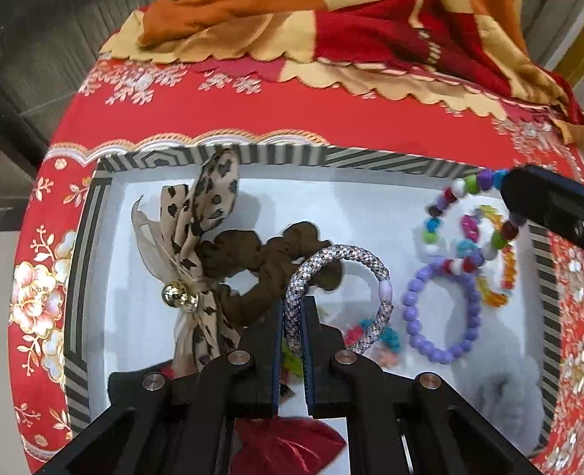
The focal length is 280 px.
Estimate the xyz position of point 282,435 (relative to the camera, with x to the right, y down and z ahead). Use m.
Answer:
(-0.005, 0.106, 0.119)

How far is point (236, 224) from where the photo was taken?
170mm

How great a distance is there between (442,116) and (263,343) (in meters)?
0.261

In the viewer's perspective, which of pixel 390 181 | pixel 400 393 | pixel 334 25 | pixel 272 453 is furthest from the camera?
pixel 334 25

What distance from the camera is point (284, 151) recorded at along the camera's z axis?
0.154 m

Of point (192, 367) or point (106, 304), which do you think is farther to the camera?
point (106, 304)

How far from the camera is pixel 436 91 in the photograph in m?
0.232

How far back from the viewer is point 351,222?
0.175 m

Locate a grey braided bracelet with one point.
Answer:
(364, 278)

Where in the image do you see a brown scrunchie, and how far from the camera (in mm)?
[266,260], 144 mm

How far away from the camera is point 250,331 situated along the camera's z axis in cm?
9.4

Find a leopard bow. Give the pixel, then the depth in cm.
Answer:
[199, 234], 13.2 cm

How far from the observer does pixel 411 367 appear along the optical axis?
0.147 m

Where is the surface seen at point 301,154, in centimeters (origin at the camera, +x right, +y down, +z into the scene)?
(0.6, -4.9, 15.7)

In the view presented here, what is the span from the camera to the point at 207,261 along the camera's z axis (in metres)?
0.139

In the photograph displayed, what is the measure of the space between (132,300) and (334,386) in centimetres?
13.8

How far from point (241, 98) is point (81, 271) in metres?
0.181

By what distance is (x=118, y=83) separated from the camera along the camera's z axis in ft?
0.708

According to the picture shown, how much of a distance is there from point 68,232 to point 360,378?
0.219 m

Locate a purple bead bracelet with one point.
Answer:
[444, 305]

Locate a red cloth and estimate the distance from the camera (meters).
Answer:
[382,122], 0.212 meters

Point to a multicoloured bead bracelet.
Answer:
(449, 207)

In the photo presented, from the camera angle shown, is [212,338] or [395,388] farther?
[212,338]
